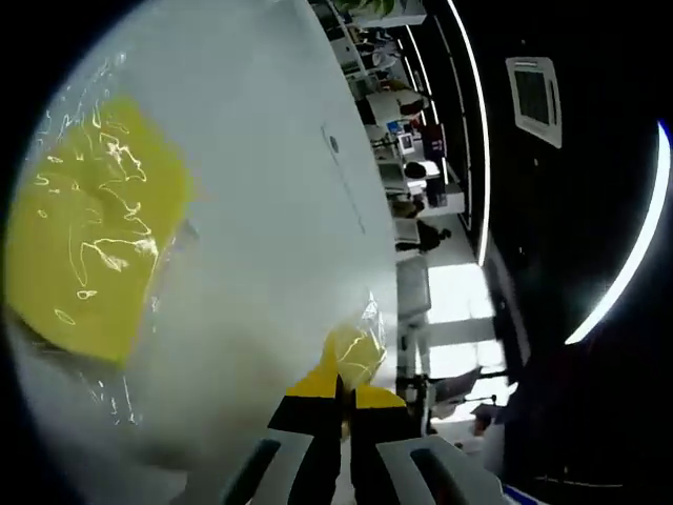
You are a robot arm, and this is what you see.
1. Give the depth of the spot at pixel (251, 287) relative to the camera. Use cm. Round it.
16 cm.
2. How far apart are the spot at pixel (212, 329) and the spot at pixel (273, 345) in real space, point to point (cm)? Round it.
6 cm.
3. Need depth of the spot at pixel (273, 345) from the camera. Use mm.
173 mm.
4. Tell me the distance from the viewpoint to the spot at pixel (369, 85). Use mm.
2075 mm.
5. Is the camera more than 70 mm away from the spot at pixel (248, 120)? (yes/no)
Yes.
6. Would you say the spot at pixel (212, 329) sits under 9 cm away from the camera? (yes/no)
No.
